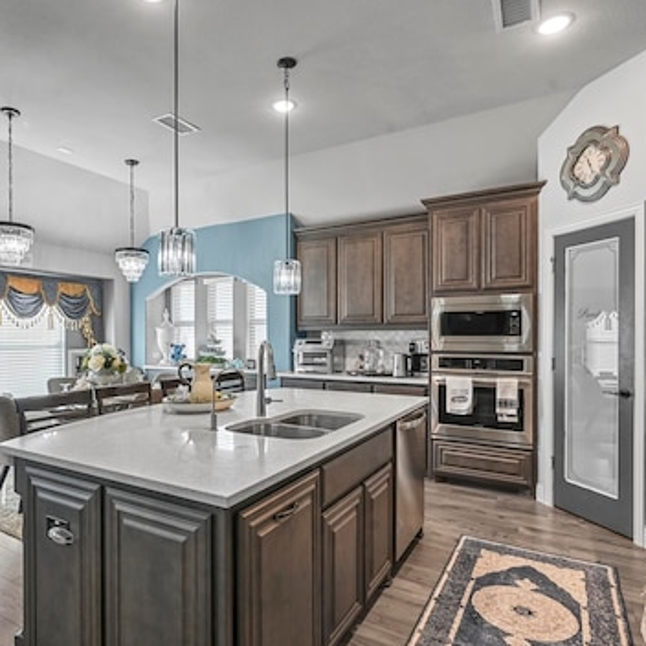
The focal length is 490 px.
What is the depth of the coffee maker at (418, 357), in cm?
508.6
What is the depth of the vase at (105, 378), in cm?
438.7
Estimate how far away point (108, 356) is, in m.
4.211
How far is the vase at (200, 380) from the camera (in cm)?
270.9
